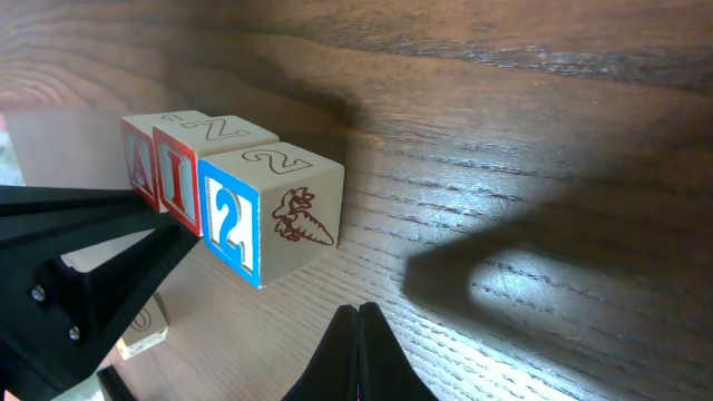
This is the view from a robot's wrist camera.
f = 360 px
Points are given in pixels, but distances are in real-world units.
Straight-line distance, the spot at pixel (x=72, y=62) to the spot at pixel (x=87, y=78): 0.029 metres.
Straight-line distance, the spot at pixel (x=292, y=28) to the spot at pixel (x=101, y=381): 0.639 metres.
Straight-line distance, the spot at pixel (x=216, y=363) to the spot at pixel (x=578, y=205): 0.225 metres.
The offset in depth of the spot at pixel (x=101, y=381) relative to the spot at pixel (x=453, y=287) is 0.439 metres.
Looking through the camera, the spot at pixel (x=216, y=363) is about 0.223 metres away.
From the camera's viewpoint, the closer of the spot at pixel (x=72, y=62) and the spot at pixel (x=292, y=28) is the spot at pixel (x=292, y=28).
